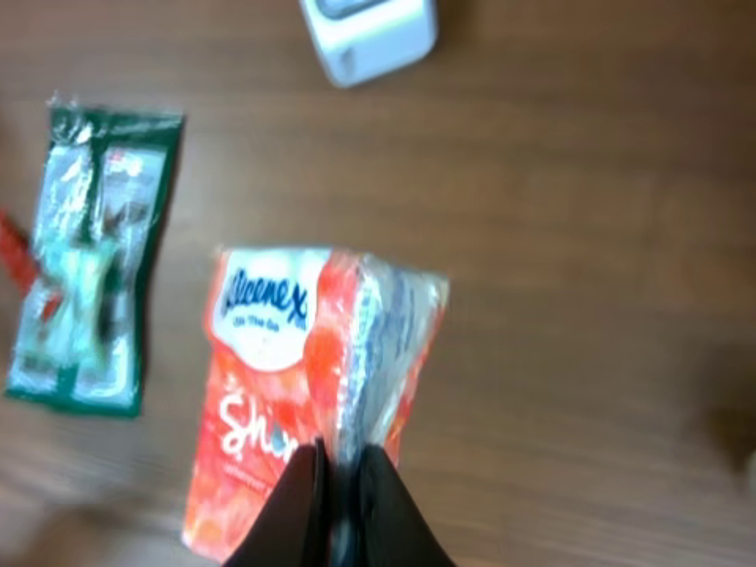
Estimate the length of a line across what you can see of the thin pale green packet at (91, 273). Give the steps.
Real size ~ 29.3 cm
Endpoints: (70, 412), (116, 110)
Size in pixels = sqrt((116 - 70)**2 + (412 - 110)**2) = 305 px
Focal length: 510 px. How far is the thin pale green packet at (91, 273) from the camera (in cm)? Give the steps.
Distance from the camera = focal length * real size / size in pixels = 510 * 29.3 / 305 = 49.0 cm
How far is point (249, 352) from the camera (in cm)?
11.9
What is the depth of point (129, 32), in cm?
50.0
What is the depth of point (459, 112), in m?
0.43
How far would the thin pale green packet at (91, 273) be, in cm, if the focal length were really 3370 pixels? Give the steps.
Distance from the camera = focal length * real size / size in pixels = 3370 * 29.3 / 305 = 323.7 cm
